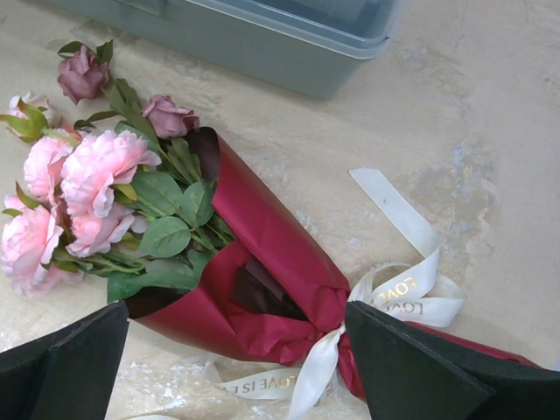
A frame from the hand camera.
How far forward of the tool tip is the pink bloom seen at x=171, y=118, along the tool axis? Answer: Something like 209 millimeters.
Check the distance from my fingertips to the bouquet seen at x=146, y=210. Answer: Around 180 millimeters to the bouquet seen at x=146, y=210.
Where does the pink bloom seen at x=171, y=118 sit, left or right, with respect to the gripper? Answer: Left!
